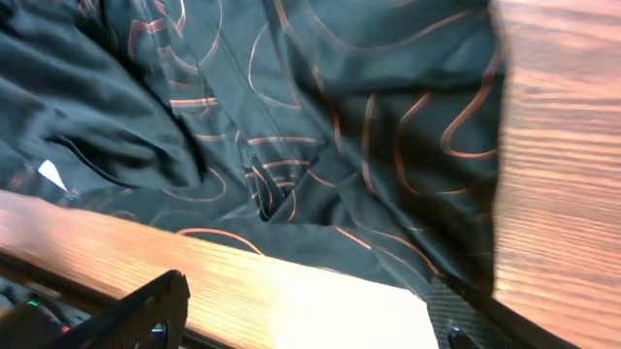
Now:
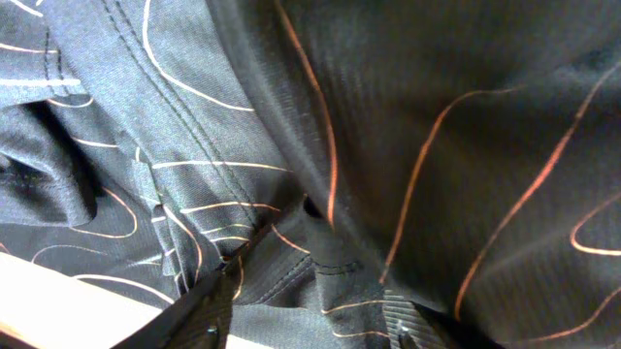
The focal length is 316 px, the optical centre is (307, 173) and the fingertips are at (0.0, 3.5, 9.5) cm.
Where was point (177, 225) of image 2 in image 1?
[259, 177]
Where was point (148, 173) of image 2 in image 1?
[236, 151]
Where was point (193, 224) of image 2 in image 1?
[268, 174]
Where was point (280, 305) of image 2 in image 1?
[318, 223]
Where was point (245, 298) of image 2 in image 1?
[298, 216]
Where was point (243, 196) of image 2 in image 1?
[294, 156]
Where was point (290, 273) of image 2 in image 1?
[322, 197]
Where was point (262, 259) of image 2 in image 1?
[303, 190]
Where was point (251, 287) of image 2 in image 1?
[301, 208]
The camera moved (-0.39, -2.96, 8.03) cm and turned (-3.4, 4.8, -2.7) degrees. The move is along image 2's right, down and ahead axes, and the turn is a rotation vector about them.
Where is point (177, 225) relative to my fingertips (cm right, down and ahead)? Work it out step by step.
In image 1: (259, 177)
Lens distortion: small
Without the rotation = (259, 177) rotated by (3.4, -4.8, 2.7) degrees = (232, 155)
Shift in y = 155 - 225 = -70 px
Pixels from centre = 155 - 173 = -18 px
Depth = (focal length * move down - pixels from centre * move ahead) / shift = (316 * (-2.96) - (-18) * 8.03) / (-70) = (-935.36 - (-144.54)) / (-70) = -790.82 / (-70) = 11.3 cm
Right of the camera = (x - centre x) * depth / focal length = (177 - 307) * 11.3 / 316 = -4.6 cm
Down from the camera = (y - centre y) * depth / focal length = (225 - 173) * 11.3 / 316 = 1.9 cm
From the fingertips = (right, down, depth) - fingertips = (-4.6, 1.9, 11.3) - (0.0, 3.5, 9.5) = (-4.6, -1.6, 1.8) cm
Between the fingers? no
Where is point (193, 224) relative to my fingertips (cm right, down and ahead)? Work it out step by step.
In image 1: (268, 174)
Lens distortion: small
Without the rotation = (268, 174) rotated by (3.4, -4.8, 2.7) degrees = (241, 153)
Shift in y = 153 - 224 = -71 px
Pixels from centre = 153 - 173 = -20 px
Depth = (focal length * move down - pixels from centre * move ahead) / shift = (316 * (-2.96) - (-20) * 8.03) / (-71) = (-935.36 - (-160.6)) / (-71) = -774.76 / (-71) = 10.9 cm
Right of the camera = (x - centre x) * depth / focal length = (193 - 307) * 10.9 / 316 = -3.9 cm
Down from the camera = (y - centre y) * depth / focal length = (224 - 173) * 10.9 / 316 = 1.8 cm
From the fingertips = (right, down, depth) - fingertips = (-3.9, 1.8, 10.9) - (0.0, 3.5, 9.5) = (-3.9, -1.7, 1.4) cm
Between the fingers? no
